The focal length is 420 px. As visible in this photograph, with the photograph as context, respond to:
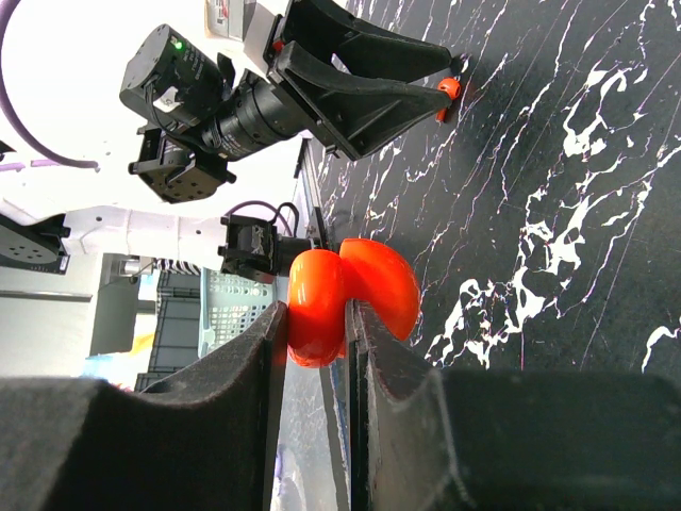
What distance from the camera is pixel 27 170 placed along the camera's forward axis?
0.41 metres

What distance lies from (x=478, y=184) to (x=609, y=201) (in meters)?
0.10

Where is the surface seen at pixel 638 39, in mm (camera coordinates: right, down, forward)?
(124, -92, 173)

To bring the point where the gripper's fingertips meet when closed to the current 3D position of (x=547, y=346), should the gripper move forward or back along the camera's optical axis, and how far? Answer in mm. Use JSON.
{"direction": "forward", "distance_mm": 54}

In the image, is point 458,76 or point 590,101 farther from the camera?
point 458,76

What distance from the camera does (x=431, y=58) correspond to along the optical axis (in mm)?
317

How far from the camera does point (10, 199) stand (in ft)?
1.37

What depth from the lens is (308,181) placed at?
79.0 cm

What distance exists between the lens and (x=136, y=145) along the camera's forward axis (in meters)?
0.40

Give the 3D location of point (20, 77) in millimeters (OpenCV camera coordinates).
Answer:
(-522, -297, 675)

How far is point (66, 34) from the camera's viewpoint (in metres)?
0.65

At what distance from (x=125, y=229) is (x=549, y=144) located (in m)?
0.48

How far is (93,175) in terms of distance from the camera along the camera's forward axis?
0.40 m

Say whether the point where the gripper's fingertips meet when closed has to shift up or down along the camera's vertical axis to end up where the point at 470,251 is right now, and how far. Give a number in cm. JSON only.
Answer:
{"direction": "up", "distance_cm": 2.2}

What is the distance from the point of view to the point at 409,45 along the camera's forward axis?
312mm

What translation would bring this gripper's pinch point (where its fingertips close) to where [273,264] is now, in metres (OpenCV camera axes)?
(-0.088, -0.010, 0.447)

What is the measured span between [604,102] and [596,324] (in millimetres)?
99

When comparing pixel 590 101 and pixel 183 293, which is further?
pixel 183 293

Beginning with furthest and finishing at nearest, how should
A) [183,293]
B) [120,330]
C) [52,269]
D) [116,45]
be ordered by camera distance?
[183,293] > [120,330] > [116,45] > [52,269]

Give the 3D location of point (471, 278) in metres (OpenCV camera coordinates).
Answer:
(0.084, 0.012, 0.268)

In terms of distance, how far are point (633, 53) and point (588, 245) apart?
0.08 meters

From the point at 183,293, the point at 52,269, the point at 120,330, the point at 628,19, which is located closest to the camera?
the point at 628,19

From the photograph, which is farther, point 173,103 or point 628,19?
point 173,103

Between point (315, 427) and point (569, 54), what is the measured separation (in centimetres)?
52.6

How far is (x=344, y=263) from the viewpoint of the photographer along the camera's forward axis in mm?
151

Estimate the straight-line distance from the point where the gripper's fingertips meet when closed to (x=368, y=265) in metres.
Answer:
0.02

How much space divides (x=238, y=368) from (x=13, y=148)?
1.620ft
